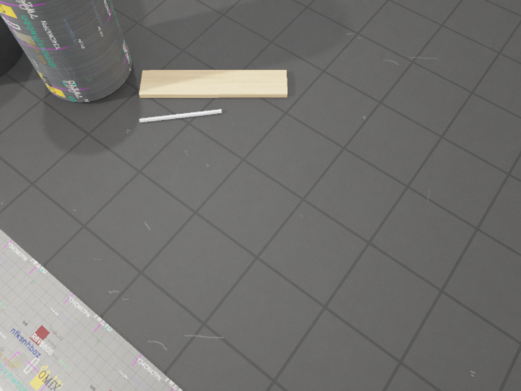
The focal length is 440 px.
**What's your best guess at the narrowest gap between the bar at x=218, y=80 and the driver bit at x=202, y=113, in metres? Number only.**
0.014

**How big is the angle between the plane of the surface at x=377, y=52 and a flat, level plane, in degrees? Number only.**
0

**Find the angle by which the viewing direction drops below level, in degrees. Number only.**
63

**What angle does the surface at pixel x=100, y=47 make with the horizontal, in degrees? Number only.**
90

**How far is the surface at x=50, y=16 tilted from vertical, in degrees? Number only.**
0

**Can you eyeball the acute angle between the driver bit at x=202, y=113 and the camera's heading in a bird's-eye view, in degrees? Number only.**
81

